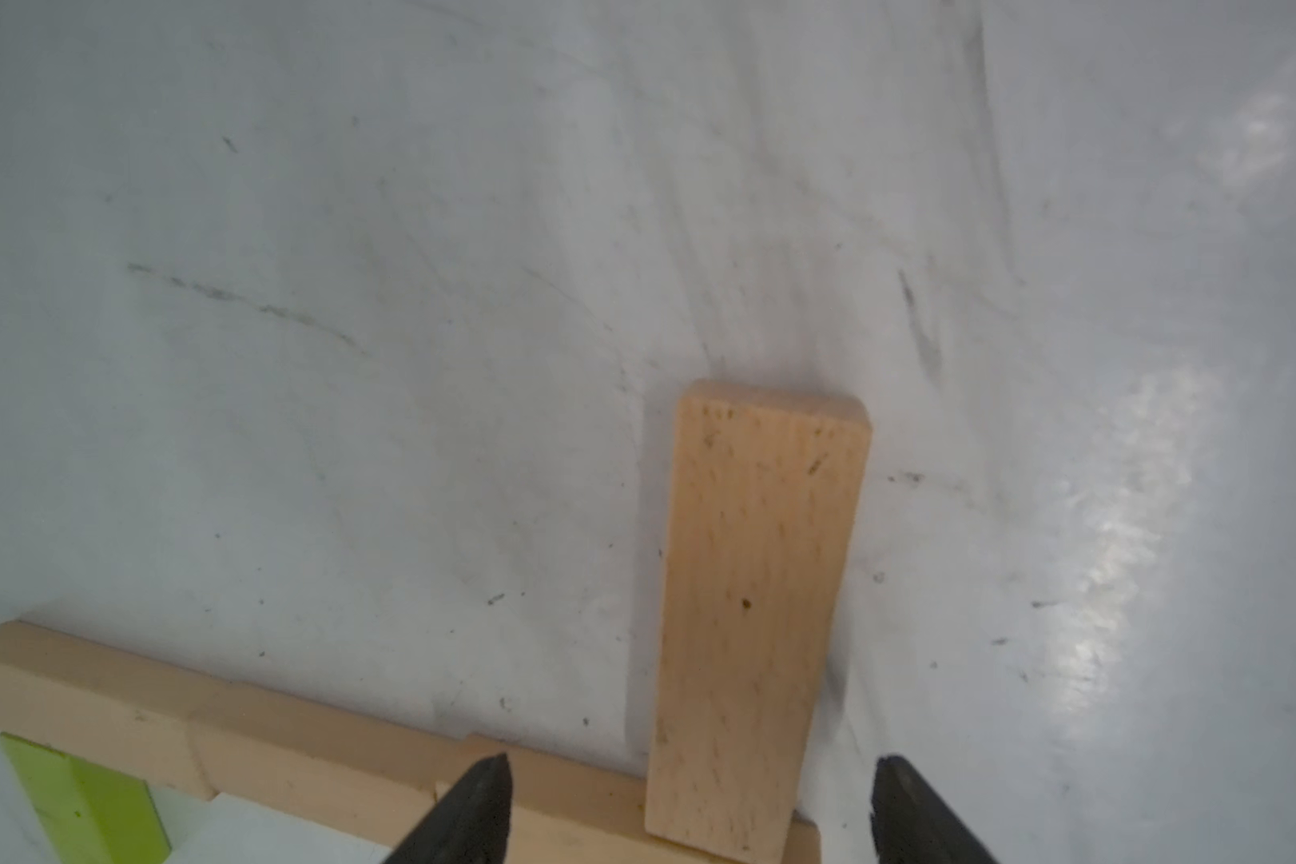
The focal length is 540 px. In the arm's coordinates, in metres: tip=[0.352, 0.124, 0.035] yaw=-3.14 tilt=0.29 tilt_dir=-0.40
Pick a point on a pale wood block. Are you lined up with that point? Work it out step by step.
Pale wood block: pixel (768, 451)
Spot straight below the gripper: (706, 750)
Error right in the image: about 0.009 m
Error up in the image: about 0.057 m
Image right, in the arm's axes = (cos(yaw), sin(yaw)) = (cos(-3.14), sin(-3.14)) = (-1.000, -0.002)
Image up, in the arm's axes = (-sin(yaw), cos(yaw)) = (0.002, -1.000)
Move = error right * image right + error up * image up = 0.009 * (-1.000, -0.002) + 0.057 * (0.002, -1.000) = (-0.009, -0.057) m
Goal = tip + move = (0.352, 0.124) + (-0.009, -0.057) = (0.343, 0.067) m
Distance to move = sqrt((-0.009)^2 + (-0.057)^2) = 0.058 m
Lined up (within 0.02 m)? 0.058 >= 0.02, so no
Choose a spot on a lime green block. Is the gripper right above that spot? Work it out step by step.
Lime green block: pixel (91, 804)
Spot straight below the gripper: (706, 750)
Error right in the image: about -0.196 m
Error up in the image: about -0.069 m
Image right, in the arm's axes = (cos(yaw), sin(yaw)) = (cos(-3.14), sin(-3.14)) = (-1.000, -0.002)
Image up, in the arm's axes = (-sin(yaw), cos(yaw)) = (0.002, -1.000)
Move = error right * image right + error up * image up = -0.196 * (-1.000, -0.002) + (-0.069) * (0.002, -1.000) = (0.196, 0.069) m
Goal = tip + move = (0.352, 0.124) + (0.196, 0.069) = (0.548, 0.193) m
Distance to move = sqrt(0.196^2 + 0.069^2) = 0.208 m
Lined up (within 0.02 m)? 0.208 >= 0.02, so no
